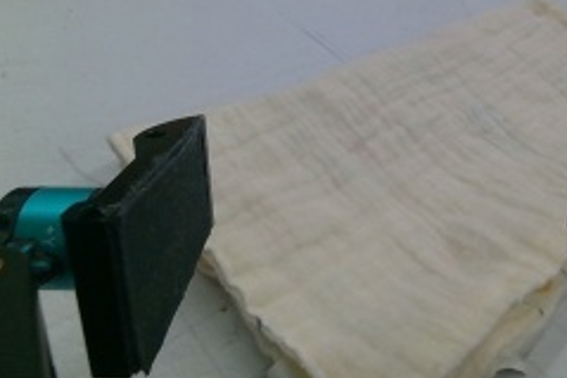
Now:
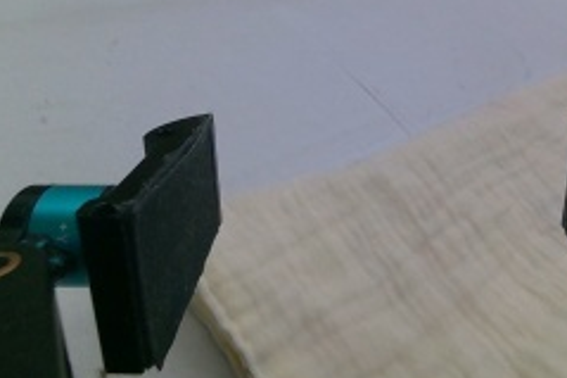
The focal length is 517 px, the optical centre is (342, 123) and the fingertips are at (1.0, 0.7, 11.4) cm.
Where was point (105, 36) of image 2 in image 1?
[61, 7]
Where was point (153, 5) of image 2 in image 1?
out of view
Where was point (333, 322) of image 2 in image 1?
[273, 205]
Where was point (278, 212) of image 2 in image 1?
[220, 122]
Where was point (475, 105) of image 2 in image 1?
[411, 37]
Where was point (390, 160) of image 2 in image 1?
[325, 78]
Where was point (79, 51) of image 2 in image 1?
[36, 20]
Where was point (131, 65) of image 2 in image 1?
[87, 29]
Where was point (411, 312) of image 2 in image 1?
[348, 198]
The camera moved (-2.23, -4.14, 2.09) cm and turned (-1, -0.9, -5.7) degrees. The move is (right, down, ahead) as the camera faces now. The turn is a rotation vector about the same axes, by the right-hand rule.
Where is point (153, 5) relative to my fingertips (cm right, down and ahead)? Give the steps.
In image 1: out of view, so can't triangulate
Depth ≈ 29.1 cm
Right of the camera = (x - centre x) * depth / focal length = (153 - 342) * 29.1 / 517 = -10.6 cm
Down from the camera = (y - centre y) * depth / focal length = (5 - 123) * 29.1 / 517 = -6.6 cm
From the fingertips = (right, down, depth) - fingertips = (-10.6, -6.6, 29.1) - (1.0, 0.7, 11.4) = (-11.6, -7.3, 17.7) cm
Between the fingers? no
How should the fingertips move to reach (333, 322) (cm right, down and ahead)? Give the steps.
In image 1: (273, 205)
Lens distortion: small
With the camera's turn undone = (273, 205) rotated by (1, 0.9, 5.7) degrees = (274, 189)
Shift in y = 189 - 322 = -133 px
Pixels from centre = 189 - 123 = 66 px
Depth = (focal length * move down - pixels from centre * move ahead) / shift = (517 * (-4.14) - 66 * 2.09) / (-133) = (-2140.38 - 137.94) / (-133) = -2278.32 / (-133) = 17.1 cm
Right of the camera = (x - centre x) * depth / focal length = (333 - 342) * 17.1 / 517 = -0.3 cm
Down from the camera = (y - centre y) * depth / focal length = (322 - 123) * 17.1 / 517 = 6.6 cm
From the fingertips = (right, down, depth) - fingertips = (-0.3, 6.6, 17.1) - (1.0, 0.7, 11.4) = (-1.3, 5.9, 5.7) cm
Between the fingers? no
